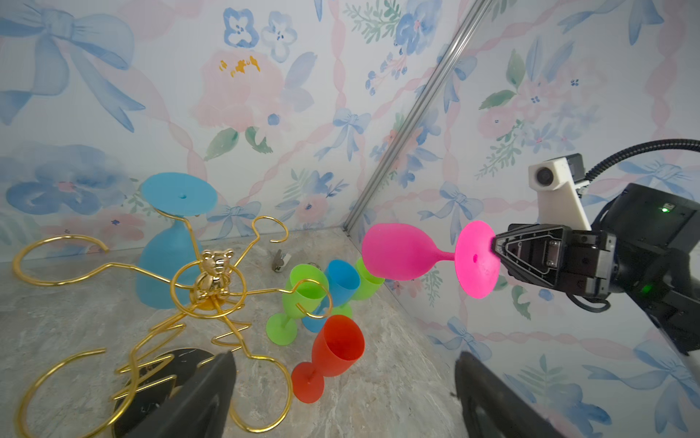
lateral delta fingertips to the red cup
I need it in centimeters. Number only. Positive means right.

-0.6

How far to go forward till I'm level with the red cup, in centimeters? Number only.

27.5

